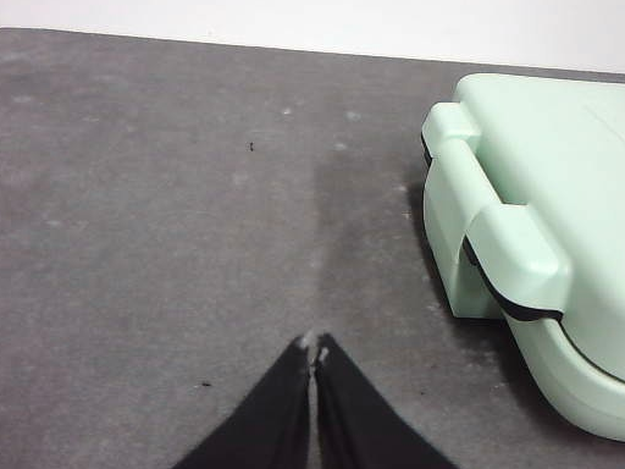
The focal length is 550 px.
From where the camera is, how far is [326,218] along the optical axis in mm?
379

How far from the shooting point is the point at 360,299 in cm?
31.4

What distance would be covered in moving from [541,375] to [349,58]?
1.718 ft

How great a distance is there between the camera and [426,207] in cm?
35.2

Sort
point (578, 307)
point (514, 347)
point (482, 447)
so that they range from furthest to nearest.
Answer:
point (514, 347)
point (482, 447)
point (578, 307)

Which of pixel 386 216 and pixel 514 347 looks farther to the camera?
pixel 386 216

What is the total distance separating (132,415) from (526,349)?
175 millimetres

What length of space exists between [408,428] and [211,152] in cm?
38.6

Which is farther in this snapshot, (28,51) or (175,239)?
(28,51)

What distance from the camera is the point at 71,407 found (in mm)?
244

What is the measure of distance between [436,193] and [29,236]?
246mm

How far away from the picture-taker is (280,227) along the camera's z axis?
1.199ft

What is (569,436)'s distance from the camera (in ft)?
0.822

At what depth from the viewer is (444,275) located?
314mm

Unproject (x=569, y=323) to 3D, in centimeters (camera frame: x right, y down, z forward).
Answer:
(10.0, 3.5, 21.9)

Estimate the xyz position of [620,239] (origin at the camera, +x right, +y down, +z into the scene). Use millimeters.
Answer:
(124, 2, 224)

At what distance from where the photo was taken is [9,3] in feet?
2.119

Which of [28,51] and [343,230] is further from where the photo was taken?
[28,51]

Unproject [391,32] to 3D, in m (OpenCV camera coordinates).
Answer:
(0.097, -0.249, 0.679)

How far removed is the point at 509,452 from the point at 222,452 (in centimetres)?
20.1

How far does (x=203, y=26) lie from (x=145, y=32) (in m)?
0.070

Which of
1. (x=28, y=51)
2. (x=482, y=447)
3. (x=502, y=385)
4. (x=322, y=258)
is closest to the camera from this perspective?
(x=482, y=447)

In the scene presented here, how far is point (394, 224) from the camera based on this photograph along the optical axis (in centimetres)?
38.0
